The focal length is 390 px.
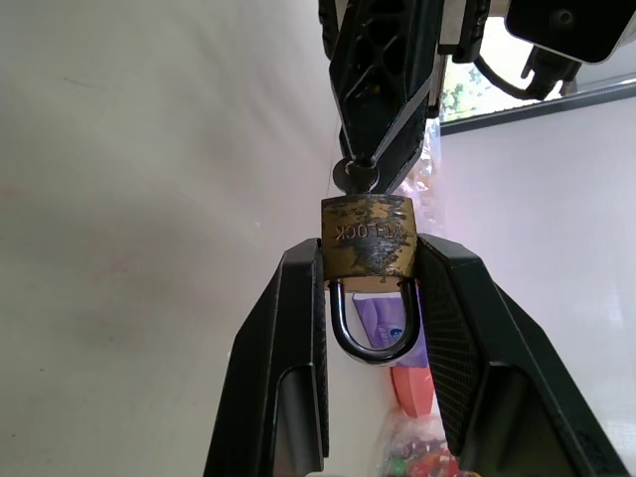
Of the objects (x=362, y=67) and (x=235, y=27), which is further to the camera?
(x=235, y=27)

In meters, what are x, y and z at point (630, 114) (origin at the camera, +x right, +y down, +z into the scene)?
(0.657, -0.256, 0.801)

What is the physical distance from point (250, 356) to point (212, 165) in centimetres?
16.7

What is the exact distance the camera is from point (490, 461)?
65mm

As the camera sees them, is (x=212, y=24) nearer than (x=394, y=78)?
No

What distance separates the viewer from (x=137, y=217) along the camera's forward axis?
0.531 ft

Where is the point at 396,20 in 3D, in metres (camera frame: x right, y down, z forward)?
(0.021, -0.055, 0.099)

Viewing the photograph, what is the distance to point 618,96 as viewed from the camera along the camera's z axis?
0.801 m

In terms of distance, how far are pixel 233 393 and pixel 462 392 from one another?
3.8 centimetres

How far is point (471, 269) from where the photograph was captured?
74mm

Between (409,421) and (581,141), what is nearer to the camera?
(409,421)

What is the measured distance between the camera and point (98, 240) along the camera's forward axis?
0.144 metres

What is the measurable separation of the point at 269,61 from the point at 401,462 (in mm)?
427

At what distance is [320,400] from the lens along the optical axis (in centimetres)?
6.6

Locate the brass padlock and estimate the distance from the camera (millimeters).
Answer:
(366, 241), 93 millimeters

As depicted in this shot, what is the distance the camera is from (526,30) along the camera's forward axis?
0.477ft

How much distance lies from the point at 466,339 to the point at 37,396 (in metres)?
0.125

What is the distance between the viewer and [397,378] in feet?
1.525

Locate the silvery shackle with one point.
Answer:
(374, 336)
